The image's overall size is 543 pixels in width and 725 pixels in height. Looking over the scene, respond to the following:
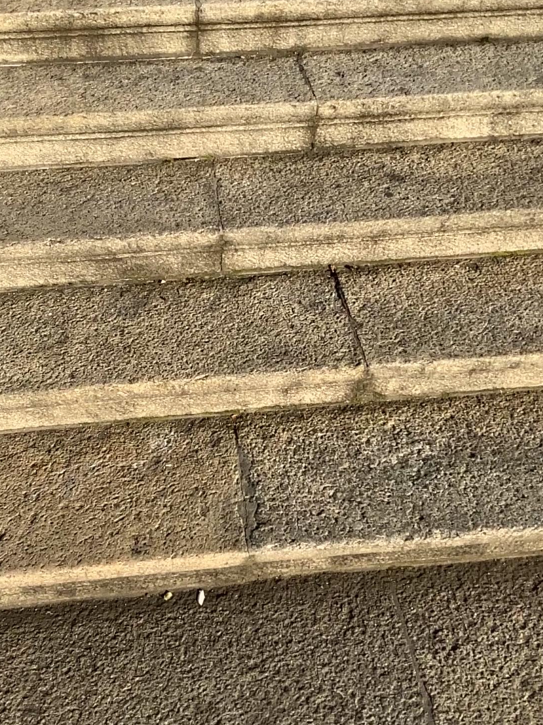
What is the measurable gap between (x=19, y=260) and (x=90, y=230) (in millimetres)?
162

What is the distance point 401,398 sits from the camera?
162 centimetres

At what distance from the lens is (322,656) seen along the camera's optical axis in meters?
1.35

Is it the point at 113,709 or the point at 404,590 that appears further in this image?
the point at 404,590

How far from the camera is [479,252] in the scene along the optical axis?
1.79m

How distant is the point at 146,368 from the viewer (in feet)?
4.99

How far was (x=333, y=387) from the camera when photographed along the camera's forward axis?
1557 mm

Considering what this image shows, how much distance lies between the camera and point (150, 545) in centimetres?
138

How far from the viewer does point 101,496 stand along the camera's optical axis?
1446 millimetres

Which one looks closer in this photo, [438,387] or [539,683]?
[539,683]

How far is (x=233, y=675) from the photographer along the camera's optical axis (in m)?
1.33

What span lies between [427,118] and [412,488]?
96 cm

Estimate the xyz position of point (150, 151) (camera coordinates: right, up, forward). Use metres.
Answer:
(-0.28, 0.49, 1.84)

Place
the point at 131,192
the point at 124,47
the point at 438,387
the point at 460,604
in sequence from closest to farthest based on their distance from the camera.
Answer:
1. the point at 460,604
2. the point at 438,387
3. the point at 131,192
4. the point at 124,47

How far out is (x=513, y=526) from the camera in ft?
4.64

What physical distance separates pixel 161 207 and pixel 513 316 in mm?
781

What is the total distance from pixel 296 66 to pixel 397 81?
26 centimetres

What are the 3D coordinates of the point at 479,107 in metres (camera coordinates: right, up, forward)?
(0.51, 0.62, 1.94)

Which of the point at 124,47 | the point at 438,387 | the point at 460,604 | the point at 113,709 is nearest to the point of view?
the point at 113,709

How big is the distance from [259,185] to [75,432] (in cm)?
69

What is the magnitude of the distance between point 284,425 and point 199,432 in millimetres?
173

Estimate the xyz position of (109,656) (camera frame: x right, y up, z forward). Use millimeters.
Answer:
(-276, -500, 1354)
